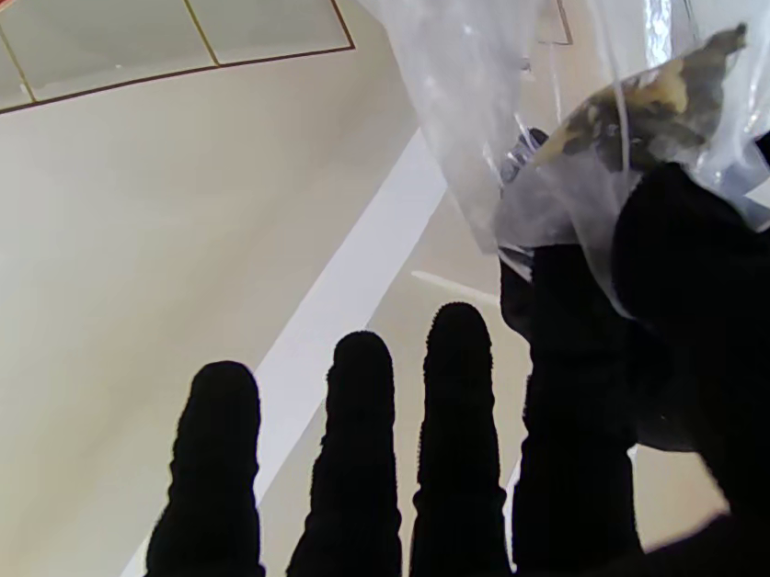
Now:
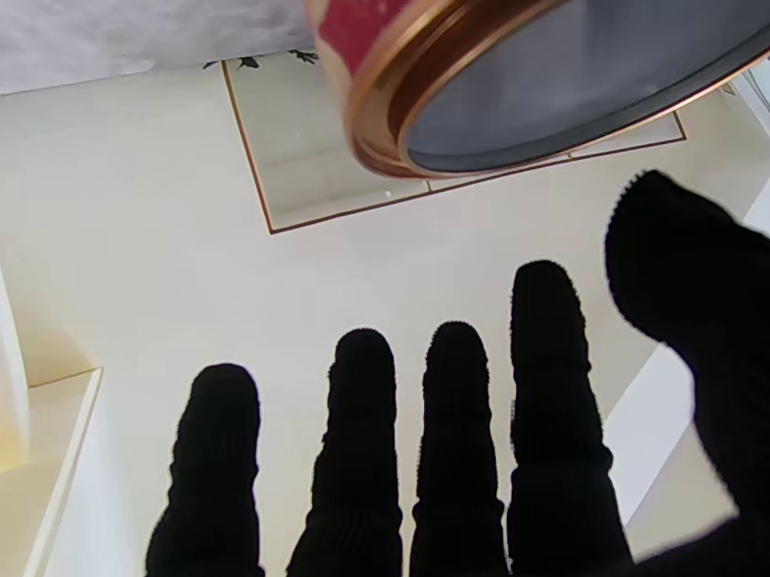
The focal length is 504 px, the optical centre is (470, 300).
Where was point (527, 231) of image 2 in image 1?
[177, 147]
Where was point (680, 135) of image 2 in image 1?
[347, 42]
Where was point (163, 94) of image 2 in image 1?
out of view
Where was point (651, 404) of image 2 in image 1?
[333, 317]
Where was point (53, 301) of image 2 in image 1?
out of view
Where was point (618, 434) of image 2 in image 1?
[299, 349]
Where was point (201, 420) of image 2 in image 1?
on the gripper
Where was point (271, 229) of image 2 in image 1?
out of view
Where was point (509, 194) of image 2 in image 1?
[148, 105]
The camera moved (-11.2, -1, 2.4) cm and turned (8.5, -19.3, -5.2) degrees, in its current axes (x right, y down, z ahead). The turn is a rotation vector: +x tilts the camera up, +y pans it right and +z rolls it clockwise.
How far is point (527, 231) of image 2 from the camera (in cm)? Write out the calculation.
Match in image 1: (177, 147)
Lens distortion: small
Corrected for the turn = (177, 147) rotated by (-8.5, 19.3, 5.2) degrees = (388, 224)
Disparity in x = 388 - 527 = -139 px
Pixels from centre = 388 - 470 = -82 px
Depth = (focal length * move right - pixels from centre * move ahead) / disparity = (504 * (-11.2) - (-82) * 2.4) / (-139) = (-5644.8 - (-196.8)) / (-139) = -5448 / (-139) = 39.2 cm
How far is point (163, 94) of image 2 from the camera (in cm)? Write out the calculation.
Match in image 1: out of view, so can't triangulate
Estimated depth ≈ 34.0 cm
